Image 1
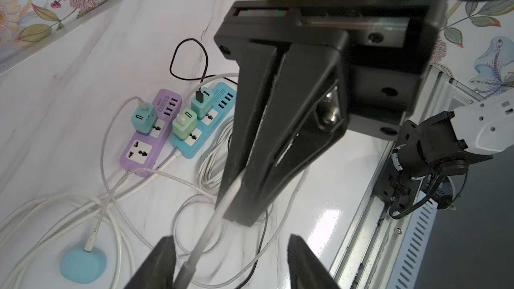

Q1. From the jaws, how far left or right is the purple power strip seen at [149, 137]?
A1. Left: 5.9 inches.

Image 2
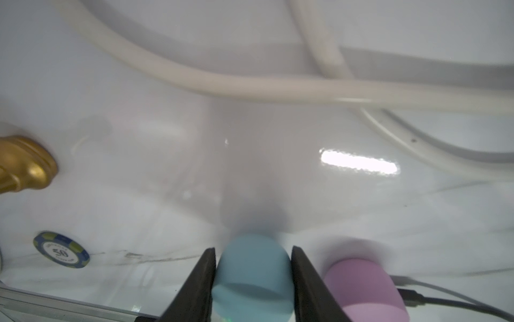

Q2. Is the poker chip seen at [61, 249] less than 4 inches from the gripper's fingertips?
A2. No.

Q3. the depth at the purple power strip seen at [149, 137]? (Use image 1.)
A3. 16.2 inches.

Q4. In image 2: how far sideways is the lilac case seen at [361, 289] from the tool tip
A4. Right: 2.2 inches.

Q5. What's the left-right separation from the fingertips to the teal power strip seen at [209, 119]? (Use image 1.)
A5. Left: 1.7 inches.

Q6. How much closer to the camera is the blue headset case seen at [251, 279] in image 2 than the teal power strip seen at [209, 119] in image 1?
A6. 14.5 inches.

